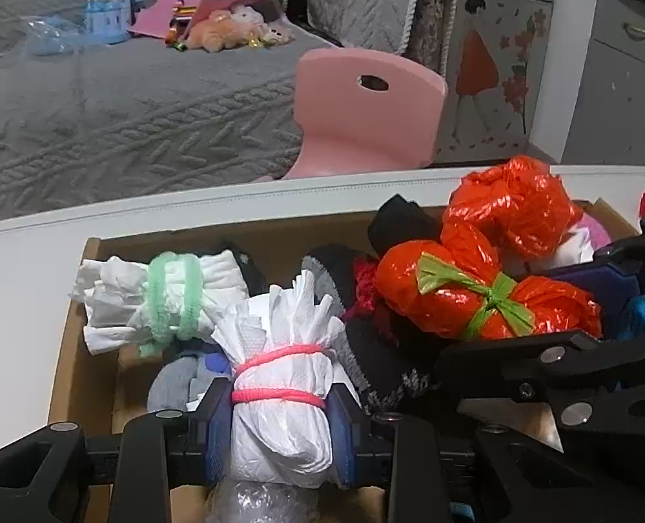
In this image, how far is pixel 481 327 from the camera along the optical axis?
14.2 centimetres

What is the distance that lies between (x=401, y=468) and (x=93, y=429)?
5.23 inches

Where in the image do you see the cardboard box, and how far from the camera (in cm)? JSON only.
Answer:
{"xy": [71, 357], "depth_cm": 16.2}

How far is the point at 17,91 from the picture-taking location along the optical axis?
83.5 centimetres

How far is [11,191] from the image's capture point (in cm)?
83.9

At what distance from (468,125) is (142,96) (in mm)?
933

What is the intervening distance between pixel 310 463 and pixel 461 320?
0.207 feet

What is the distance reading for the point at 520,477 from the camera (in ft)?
0.237

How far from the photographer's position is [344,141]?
832mm

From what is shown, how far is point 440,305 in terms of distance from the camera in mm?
149

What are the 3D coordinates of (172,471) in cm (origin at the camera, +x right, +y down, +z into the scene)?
(-3.2, 4.6, 9.5)

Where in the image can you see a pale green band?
(155, 302)

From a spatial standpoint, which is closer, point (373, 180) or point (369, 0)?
point (373, 180)

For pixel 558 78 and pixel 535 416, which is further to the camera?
pixel 558 78

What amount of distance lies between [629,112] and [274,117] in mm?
923

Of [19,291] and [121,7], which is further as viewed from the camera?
[121,7]

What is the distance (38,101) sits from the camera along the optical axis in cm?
81.4

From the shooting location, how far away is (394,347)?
0.584ft

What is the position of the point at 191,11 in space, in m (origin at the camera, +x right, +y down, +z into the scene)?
(-0.310, -0.623, 1.050)
